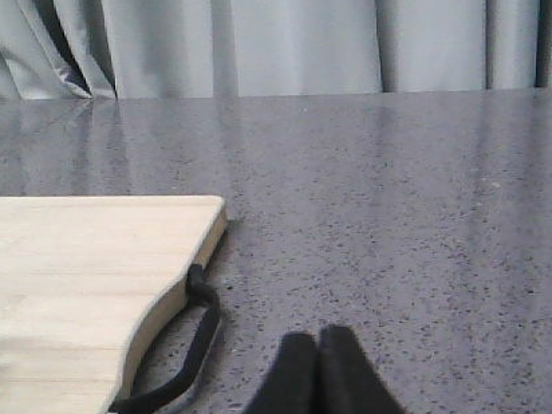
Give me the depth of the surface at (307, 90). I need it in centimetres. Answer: Approx. 71 centimetres.
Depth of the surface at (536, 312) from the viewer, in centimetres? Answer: Approx. 29 centimetres.
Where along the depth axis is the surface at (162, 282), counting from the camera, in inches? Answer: Approx. 12 inches.
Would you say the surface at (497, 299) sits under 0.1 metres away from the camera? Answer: No.
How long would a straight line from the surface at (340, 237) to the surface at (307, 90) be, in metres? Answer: Approx. 0.36 metres.
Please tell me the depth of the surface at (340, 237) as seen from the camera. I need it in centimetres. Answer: Approx. 38 centimetres.
